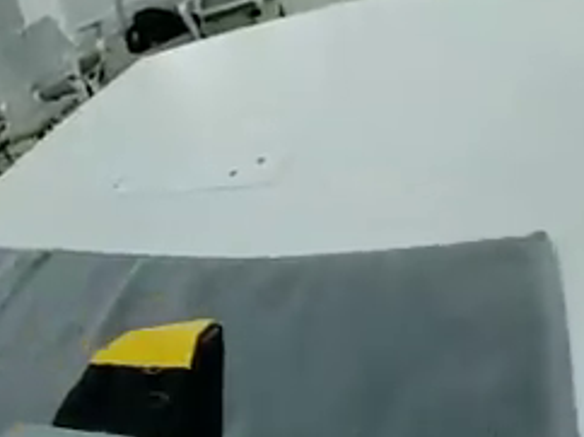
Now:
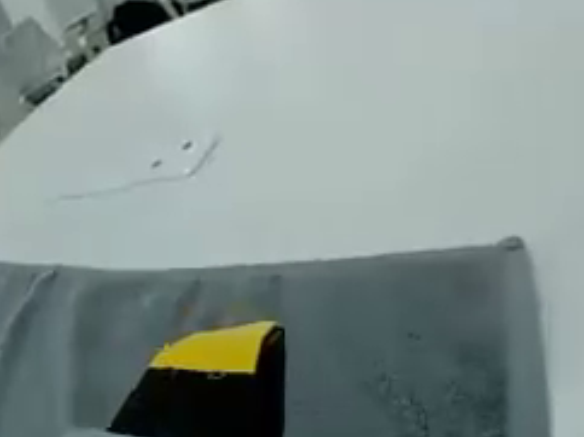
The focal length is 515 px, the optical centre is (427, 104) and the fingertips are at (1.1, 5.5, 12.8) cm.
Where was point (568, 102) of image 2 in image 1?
[576, 143]
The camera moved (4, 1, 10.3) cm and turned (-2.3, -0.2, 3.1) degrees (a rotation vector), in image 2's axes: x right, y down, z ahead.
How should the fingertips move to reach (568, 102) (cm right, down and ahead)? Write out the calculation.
Same point in image 1: (576, 143)
Lens distortion: too large to triangulate
Estimated depth ≈ 29.4 cm
Right of the camera ≈ 8.3 cm
Down from the camera ≈ -0.1 cm
Offset = (right, down, depth) - fingertips = (8.3, -0.1, 29.4) - (1.1, 5.5, 12.8) = (7.2, -5.6, 16.6) cm
Would closing now pinch that exact spot? no
